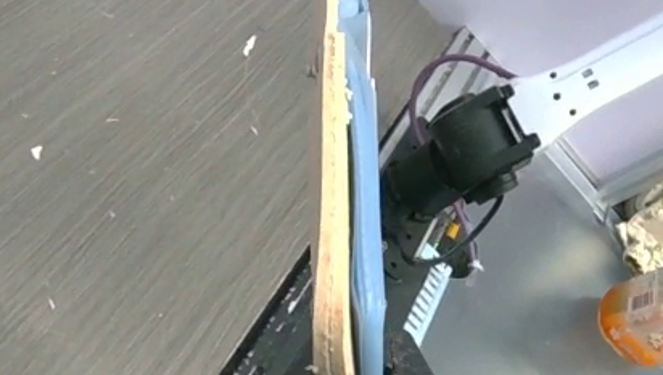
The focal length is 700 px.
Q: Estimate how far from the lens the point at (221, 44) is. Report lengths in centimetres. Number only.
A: 62.9
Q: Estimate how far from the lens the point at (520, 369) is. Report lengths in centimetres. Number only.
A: 67.9
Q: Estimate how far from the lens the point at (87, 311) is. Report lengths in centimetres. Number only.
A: 44.9
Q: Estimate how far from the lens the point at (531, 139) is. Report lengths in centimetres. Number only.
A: 55.8
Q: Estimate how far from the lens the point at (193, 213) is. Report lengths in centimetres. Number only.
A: 53.3
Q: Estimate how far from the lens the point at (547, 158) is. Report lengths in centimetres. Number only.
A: 89.2
